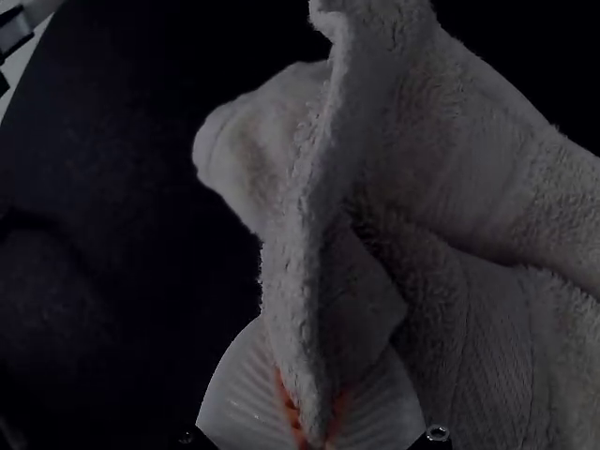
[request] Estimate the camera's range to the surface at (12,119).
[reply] 47.2 cm
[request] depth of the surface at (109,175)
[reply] 34.6 cm
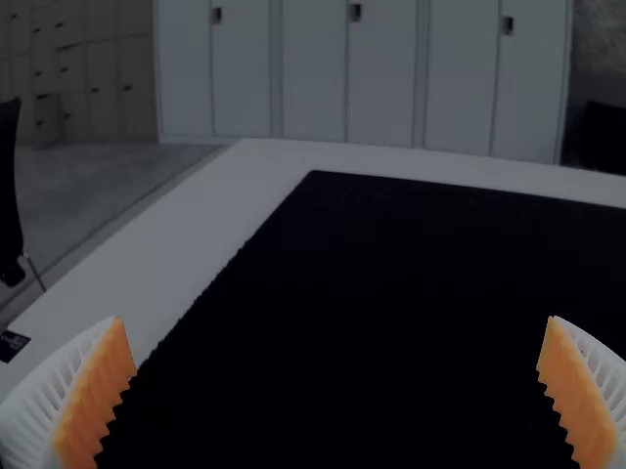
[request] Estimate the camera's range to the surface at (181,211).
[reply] 77.5 cm
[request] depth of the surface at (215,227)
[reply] 72.4 cm
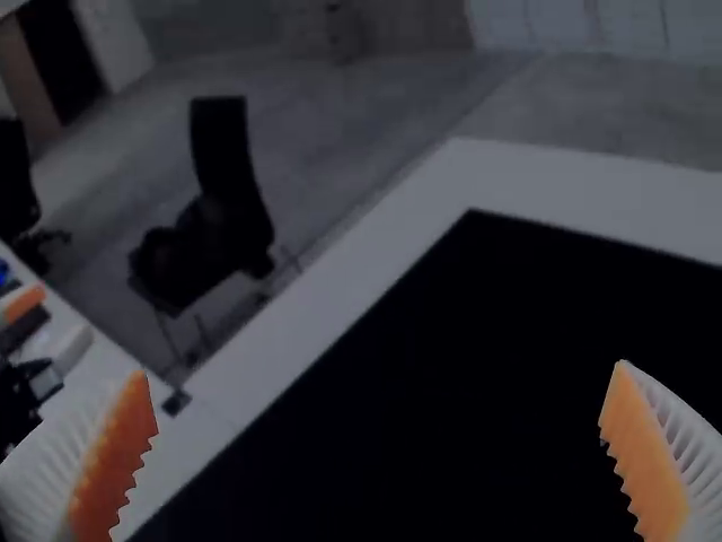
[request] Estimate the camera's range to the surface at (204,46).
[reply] 577.3 cm
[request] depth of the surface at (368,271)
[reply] 106.3 cm
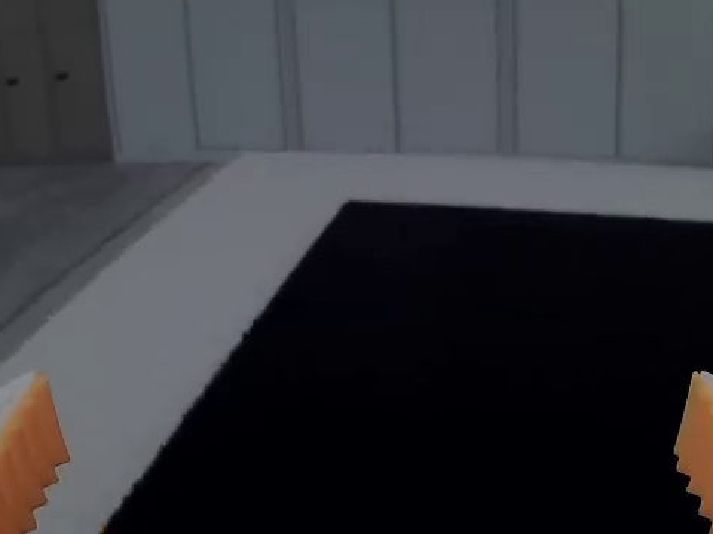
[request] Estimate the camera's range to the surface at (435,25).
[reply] 341.2 cm
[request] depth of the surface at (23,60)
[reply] 390.6 cm
